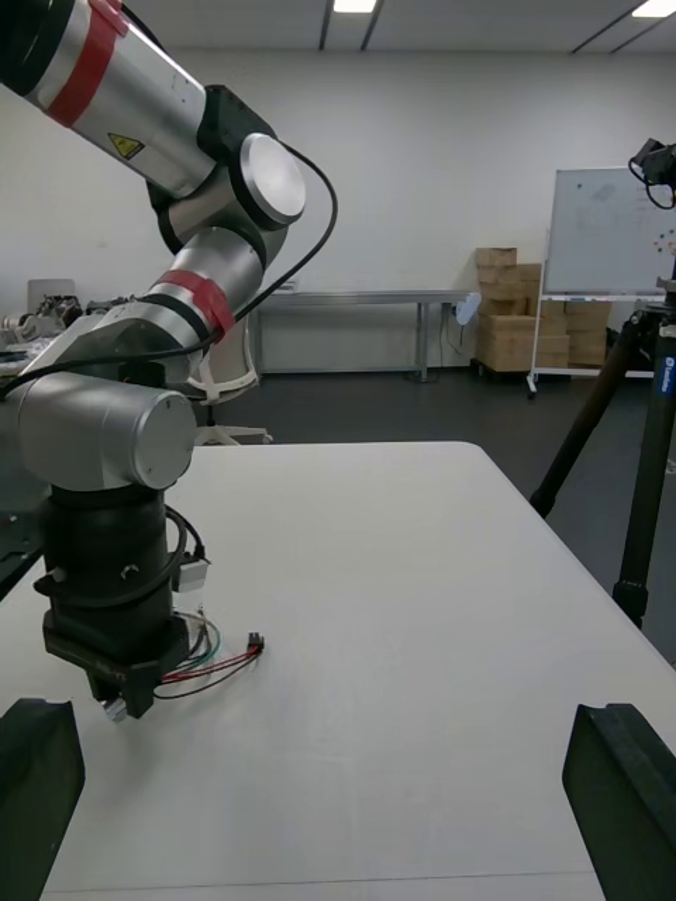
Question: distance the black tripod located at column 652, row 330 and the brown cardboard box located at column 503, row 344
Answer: 418.6 cm

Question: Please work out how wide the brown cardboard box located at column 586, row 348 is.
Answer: 31.5 cm

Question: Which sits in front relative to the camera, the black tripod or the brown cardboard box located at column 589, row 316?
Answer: The black tripod

